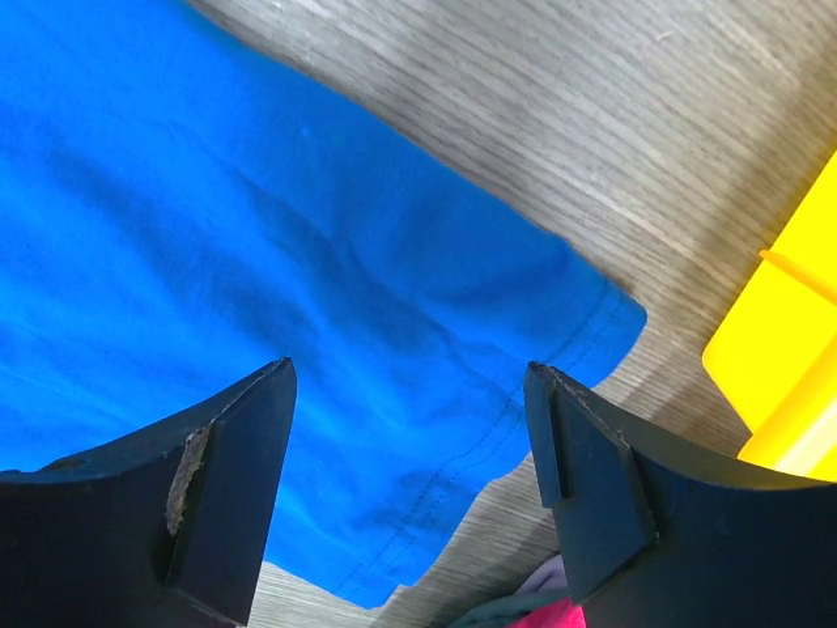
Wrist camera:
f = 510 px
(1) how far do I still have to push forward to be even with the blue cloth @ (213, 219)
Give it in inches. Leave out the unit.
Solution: 1.3
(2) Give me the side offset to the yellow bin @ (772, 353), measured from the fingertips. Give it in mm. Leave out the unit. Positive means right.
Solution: 110
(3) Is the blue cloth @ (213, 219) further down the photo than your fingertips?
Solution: no
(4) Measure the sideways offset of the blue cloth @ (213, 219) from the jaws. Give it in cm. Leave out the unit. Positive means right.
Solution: -5.7
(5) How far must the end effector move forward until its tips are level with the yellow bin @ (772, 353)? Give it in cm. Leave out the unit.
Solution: 0.8
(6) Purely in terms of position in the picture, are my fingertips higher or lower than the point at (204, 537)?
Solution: higher
